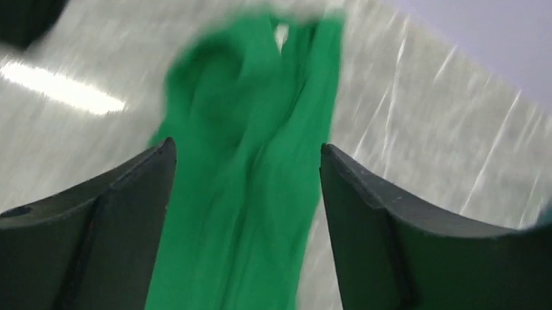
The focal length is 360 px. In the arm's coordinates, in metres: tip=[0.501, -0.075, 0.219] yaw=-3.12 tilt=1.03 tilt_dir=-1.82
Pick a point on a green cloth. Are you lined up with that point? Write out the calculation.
Green cloth: pixel (250, 104)
Going straight down, the gripper lands at: (167, 141)
Offset right in the picture ~ 0.079 m
Offset up in the picture ~ 0.038 m
Picture right, in the arm's axes = (cos(yaw), sin(yaw)) = (cos(-3.12), sin(-3.12)) = (-1.000, -0.022)
Picture up, in the arm's axes = (-sin(yaw), cos(yaw)) = (0.022, -1.000)
Move = offset right * picture right + offset up * picture up = 0.079 * (-1.000, -0.022) + 0.038 * (0.022, -1.000) = (-0.078, -0.040) m
Target = tip + move = (0.501, -0.075) + (-0.078, -0.040) = (0.423, -0.115) m
Distance to move = sqrt((-0.078)**2 + (-0.040)**2) = 0.088 m
Lined up (within 0.02 m)? 0.088 >= 0.02, so no
